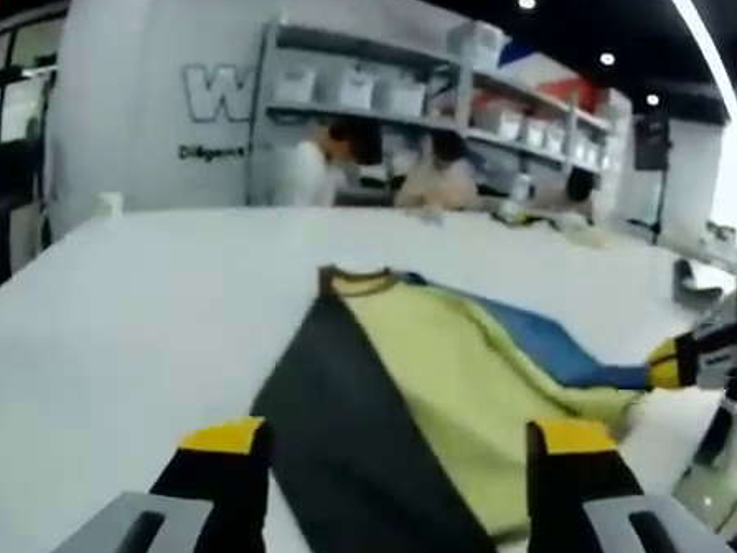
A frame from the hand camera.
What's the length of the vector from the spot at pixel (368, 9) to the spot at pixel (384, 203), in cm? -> 186.9
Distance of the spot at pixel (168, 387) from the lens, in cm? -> 26.5
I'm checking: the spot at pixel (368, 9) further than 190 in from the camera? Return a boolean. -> false
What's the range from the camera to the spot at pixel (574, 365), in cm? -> 34.5
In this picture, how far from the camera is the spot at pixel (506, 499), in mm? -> 176
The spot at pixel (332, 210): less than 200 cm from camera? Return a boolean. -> true
